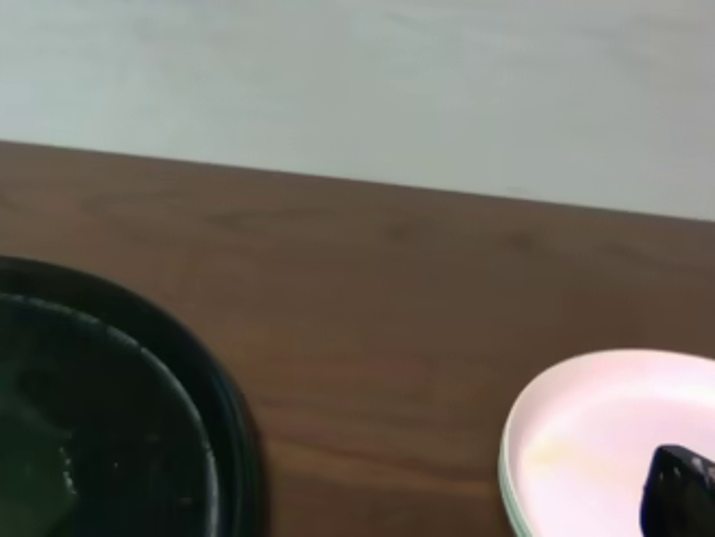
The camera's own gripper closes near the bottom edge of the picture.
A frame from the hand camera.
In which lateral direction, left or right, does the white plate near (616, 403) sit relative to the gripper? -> right
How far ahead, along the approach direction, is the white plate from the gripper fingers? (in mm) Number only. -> 217
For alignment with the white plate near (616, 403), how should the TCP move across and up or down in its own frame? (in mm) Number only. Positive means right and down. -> 168, 138
